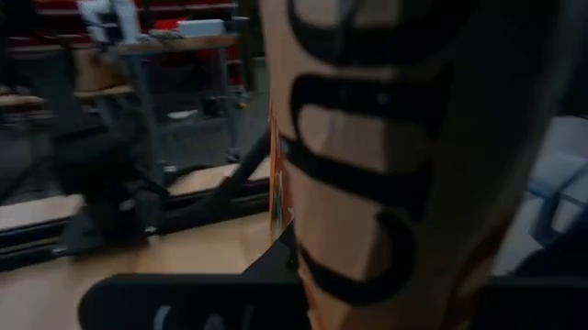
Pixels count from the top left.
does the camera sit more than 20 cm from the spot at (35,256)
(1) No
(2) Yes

(2)

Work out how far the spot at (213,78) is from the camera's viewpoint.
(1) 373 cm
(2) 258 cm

(2)

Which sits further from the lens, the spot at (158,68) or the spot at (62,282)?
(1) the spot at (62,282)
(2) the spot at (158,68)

(2)

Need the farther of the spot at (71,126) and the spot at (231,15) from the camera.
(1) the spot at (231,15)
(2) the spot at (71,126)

(1)

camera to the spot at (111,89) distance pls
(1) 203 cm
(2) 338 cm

(1)

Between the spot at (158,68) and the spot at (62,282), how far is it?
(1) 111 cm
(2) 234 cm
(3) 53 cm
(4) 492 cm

(2)

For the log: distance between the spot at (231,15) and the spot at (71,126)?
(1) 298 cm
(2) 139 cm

(1)

